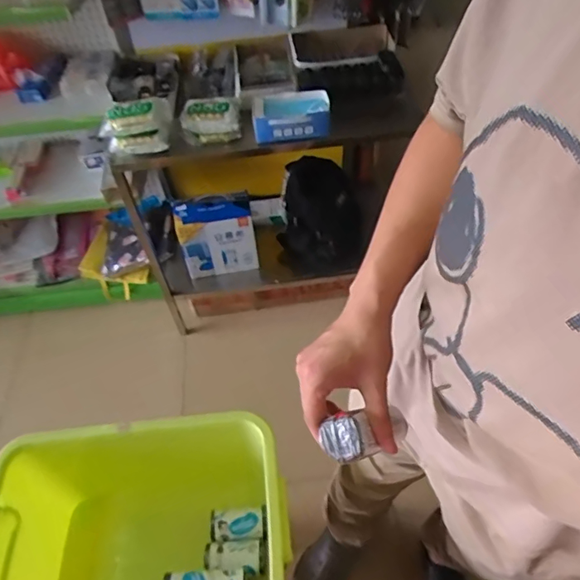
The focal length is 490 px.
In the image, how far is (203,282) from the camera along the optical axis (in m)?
1.72

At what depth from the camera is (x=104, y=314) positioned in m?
1.94

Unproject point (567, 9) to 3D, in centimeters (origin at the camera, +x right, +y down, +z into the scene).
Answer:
(13.4, -13.6, 23.6)

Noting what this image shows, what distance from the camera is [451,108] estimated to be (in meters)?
0.45

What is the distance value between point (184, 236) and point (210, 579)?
0.96 m

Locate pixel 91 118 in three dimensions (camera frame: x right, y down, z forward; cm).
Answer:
(-57.8, -50.1, 141.8)

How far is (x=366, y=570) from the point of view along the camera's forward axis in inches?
52.07

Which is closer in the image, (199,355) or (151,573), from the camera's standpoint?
(151,573)

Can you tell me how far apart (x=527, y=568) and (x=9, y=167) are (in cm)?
180.4

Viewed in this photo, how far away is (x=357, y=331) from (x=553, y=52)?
28.3 cm

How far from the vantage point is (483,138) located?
1.019 ft

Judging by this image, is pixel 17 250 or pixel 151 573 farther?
pixel 17 250

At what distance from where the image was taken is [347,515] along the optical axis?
113.0 centimetres

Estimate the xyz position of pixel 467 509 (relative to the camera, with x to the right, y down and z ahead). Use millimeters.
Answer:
(227, 281, 623)

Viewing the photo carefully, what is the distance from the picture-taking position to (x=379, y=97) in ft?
4.48

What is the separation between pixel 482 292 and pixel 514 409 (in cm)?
8.6

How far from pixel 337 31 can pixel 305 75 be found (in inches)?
10.53

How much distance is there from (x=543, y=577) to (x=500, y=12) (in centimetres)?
63.4

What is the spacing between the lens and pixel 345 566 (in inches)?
49.72

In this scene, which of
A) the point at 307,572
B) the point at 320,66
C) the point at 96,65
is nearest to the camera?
the point at 307,572

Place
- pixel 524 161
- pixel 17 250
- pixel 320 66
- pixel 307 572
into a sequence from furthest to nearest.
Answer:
pixel 17 250, pixel 320 66, pixel 307 572, pixel 524 161

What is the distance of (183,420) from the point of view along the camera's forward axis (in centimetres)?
92.9

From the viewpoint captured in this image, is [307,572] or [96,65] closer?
[307,572]
